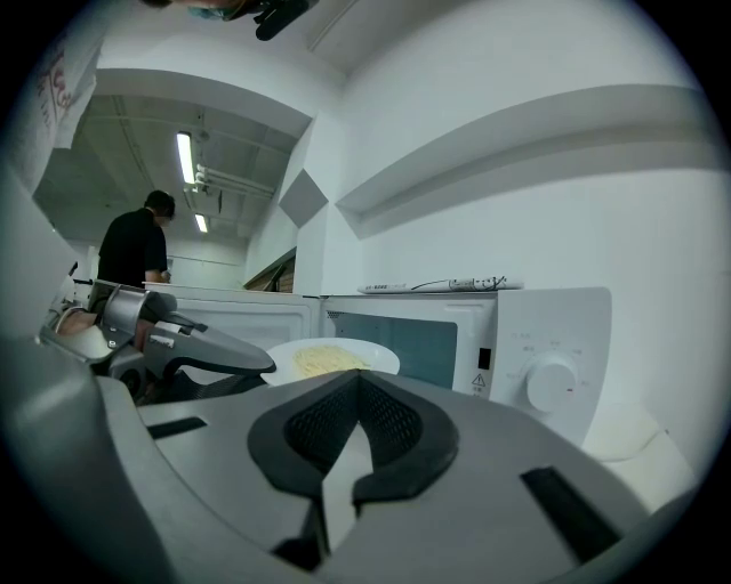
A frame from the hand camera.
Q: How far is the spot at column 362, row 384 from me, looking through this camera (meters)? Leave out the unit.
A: 0.097
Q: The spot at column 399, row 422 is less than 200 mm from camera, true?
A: Yes
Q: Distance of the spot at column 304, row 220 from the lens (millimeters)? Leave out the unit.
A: 997
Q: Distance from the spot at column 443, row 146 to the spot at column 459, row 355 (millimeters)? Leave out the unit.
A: 592
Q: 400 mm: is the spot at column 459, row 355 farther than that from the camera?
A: No
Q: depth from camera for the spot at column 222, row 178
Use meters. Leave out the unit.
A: 2.013
